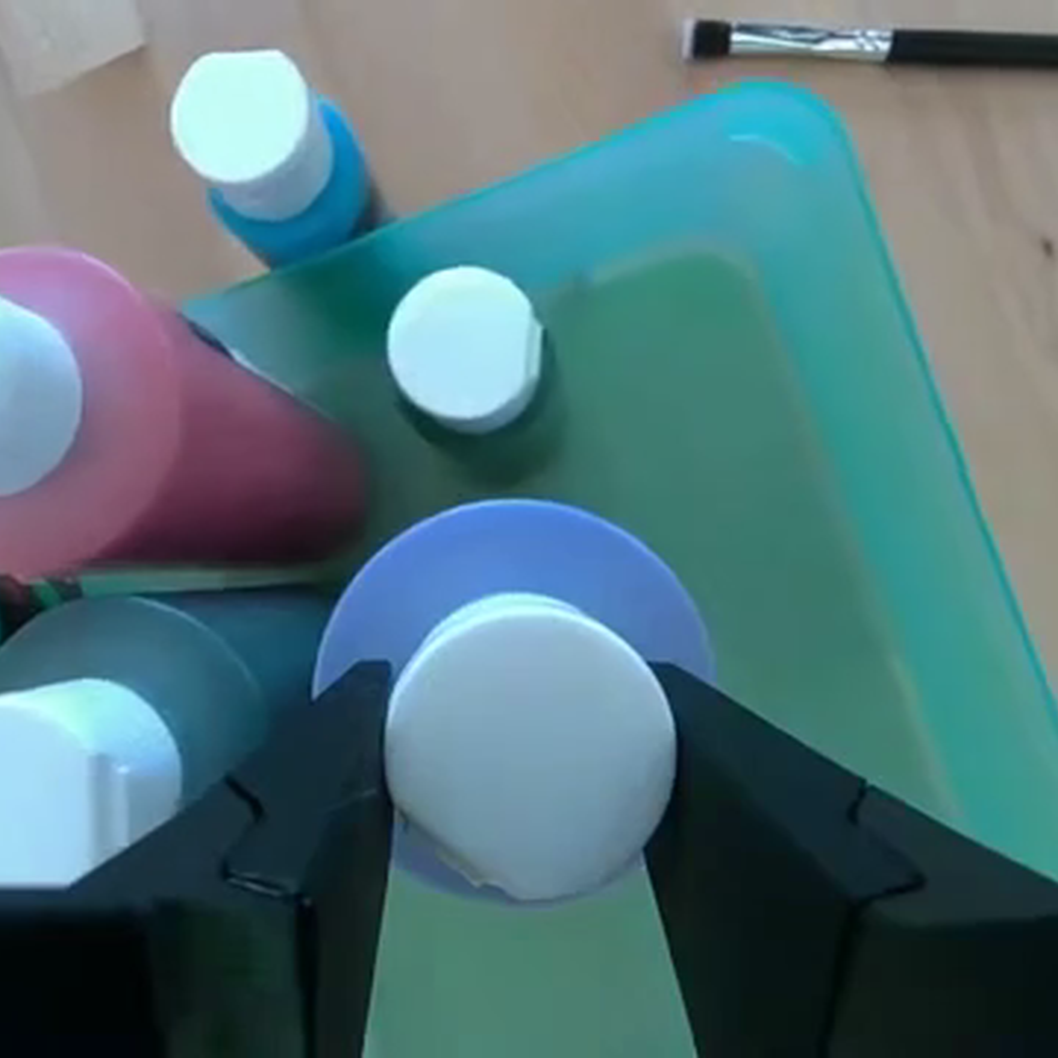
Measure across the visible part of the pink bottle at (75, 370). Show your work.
Physical size ≈ 4.6 cm
Edges: (70, 251), (85, 565)
Size in the image = √((85 − 70)² + (565 − 251)²) = 314 px
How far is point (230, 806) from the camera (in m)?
0.070
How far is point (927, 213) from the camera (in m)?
0.250
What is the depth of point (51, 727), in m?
0.108
